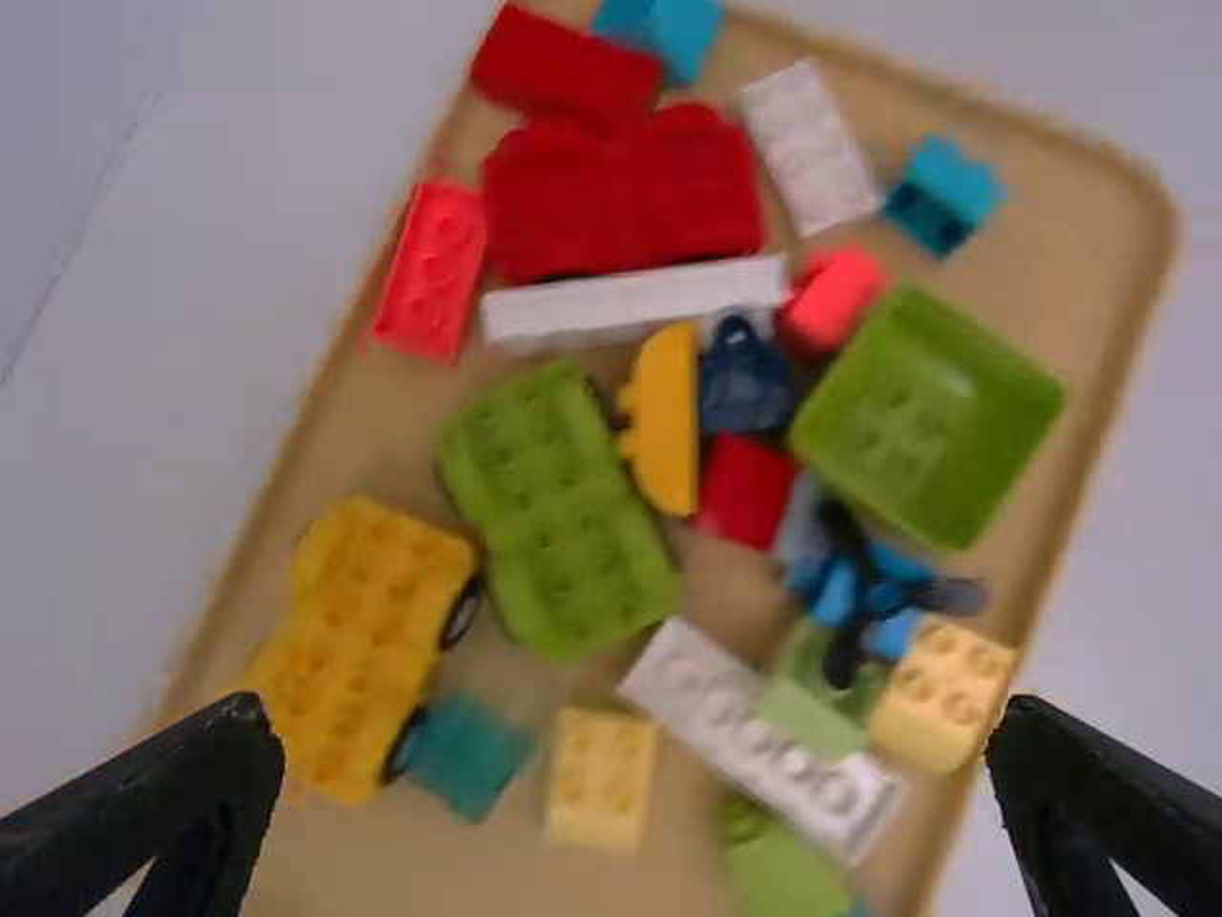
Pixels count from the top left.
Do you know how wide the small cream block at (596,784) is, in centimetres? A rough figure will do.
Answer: A grasp on the small cream block at (596,784) requires a jaw opening of about 3 cm.
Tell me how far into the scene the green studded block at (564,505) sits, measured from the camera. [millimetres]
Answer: Relative to the camera, the green studded block at (564,505) sits at a depth of 257 mm.
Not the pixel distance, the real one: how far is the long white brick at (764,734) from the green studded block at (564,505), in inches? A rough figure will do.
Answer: The segment joining the long white brick at (764,734) and the green studded block at (564,505) has a length of 4 in.
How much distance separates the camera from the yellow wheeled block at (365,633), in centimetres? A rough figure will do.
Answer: In this image, the depth of the yellow wheeled block at (365,633) is roughly 25 cm.
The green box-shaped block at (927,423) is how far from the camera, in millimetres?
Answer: The distance from the camera to the green box-shaped block at (927,423) is 249 mm.
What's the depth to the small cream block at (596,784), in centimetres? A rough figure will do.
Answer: The small cream block at (596,784) sits 25 cm from the camera.
